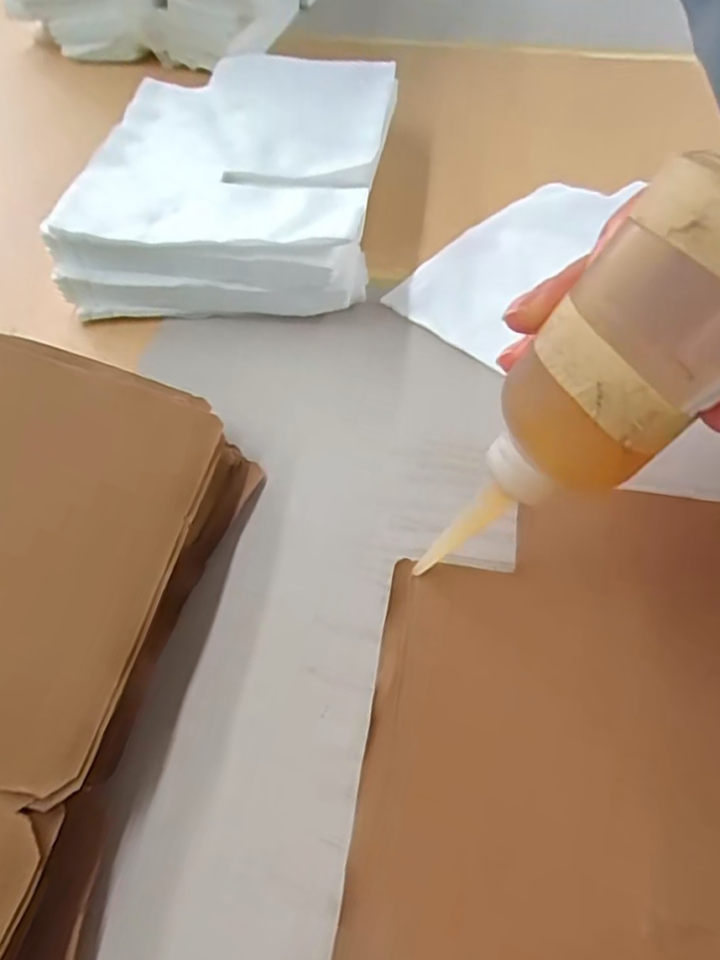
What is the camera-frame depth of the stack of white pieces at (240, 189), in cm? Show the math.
Opposite edges: (45, 219), (366, 217)
True size across the view ~ 21.8 cm
Apparent size = sqrt((366 - 45)**2 + (219 - 217)**2) = 321 px
Focal length ~ 630 px
Depth = focal length * true size / apparent size = 630 * 21.8 / 321 = 42.8 cm
